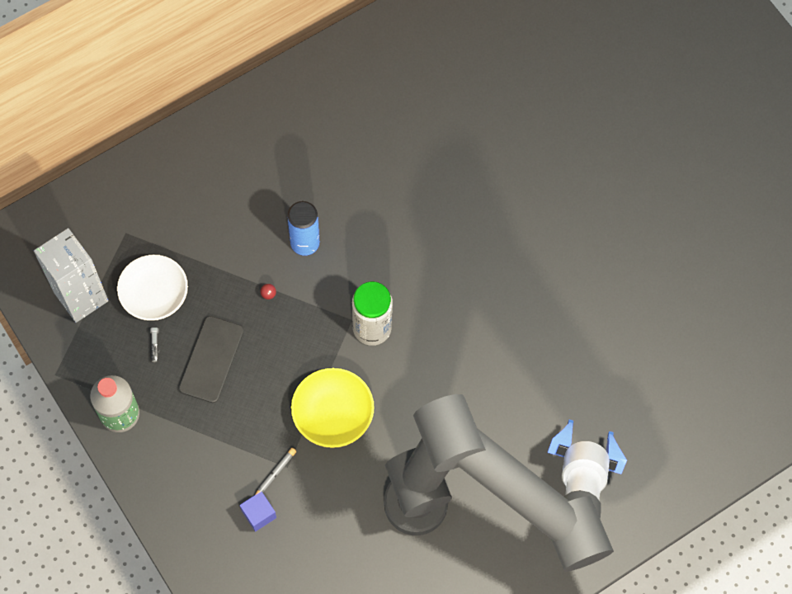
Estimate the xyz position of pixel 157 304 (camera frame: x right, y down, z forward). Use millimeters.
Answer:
(-429, 13, 3078)

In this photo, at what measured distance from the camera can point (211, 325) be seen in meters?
3.06

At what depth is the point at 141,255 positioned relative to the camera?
311.5cm

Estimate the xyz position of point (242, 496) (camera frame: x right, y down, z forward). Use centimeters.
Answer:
(-26.7, 34.5, 296.1)

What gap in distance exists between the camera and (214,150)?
3192mm

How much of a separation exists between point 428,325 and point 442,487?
39.6 cm

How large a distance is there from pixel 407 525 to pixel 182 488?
39.8 cm

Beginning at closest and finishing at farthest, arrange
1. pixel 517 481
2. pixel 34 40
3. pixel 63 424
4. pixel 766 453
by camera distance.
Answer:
pixel 517 481 → pixel 34 40 → pixel 766 453 → pixel 63 424

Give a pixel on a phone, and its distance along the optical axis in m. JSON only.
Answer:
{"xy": [211, 359], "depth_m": 3.039}

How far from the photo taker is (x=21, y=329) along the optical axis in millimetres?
3062

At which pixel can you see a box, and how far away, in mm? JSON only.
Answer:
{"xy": [71, 275], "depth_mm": 2892}

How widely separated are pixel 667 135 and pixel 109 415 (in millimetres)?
1163

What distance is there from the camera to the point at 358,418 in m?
3.00

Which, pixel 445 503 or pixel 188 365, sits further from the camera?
pixel 188 365

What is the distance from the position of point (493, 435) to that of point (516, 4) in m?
0.87

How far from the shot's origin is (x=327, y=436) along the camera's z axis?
2.99m

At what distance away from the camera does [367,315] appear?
292.1 cm

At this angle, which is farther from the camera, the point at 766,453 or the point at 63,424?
the point at 63,424

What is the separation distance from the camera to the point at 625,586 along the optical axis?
148.66 inches
